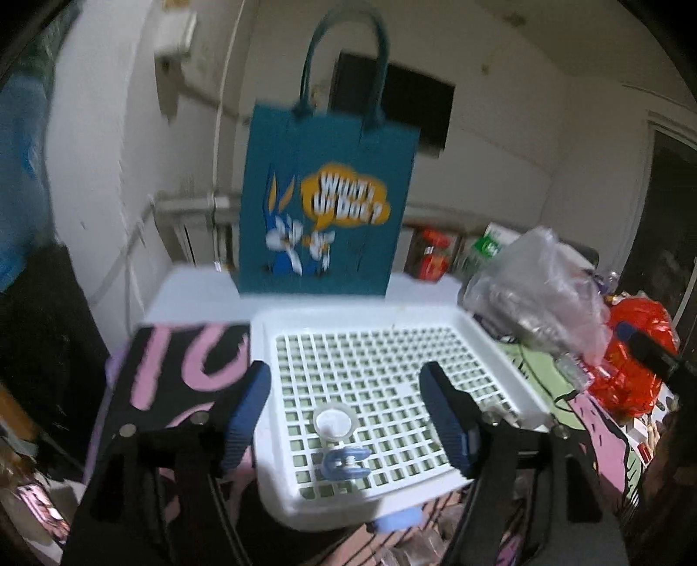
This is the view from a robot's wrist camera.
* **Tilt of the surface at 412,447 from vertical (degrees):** 89°
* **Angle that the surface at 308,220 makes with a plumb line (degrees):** 5°
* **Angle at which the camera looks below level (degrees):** 28°
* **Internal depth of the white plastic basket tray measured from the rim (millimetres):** 25 mm
